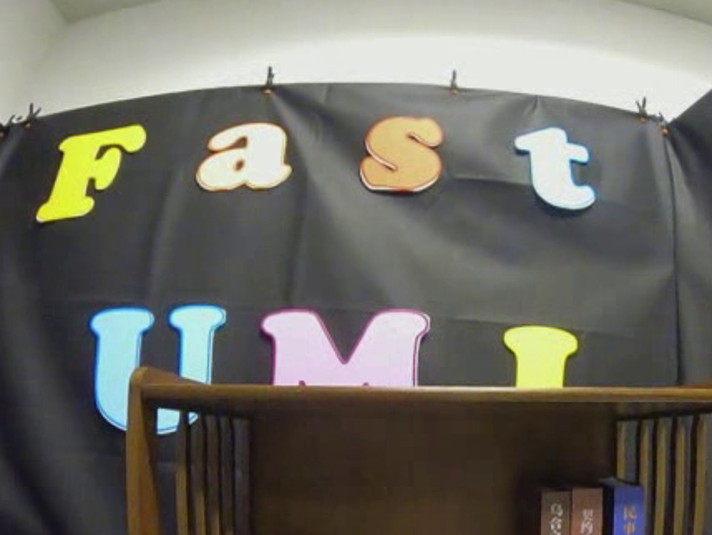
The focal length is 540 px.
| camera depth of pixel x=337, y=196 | 129.6 centimetres |
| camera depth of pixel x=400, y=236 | 124.1 centimetres |
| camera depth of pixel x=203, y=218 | 126.3 centimetres |
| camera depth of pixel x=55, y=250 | 124.0 centimetres |
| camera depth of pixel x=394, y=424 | 72.7 centimetres |
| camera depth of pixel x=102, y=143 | 141.2 centimetres |
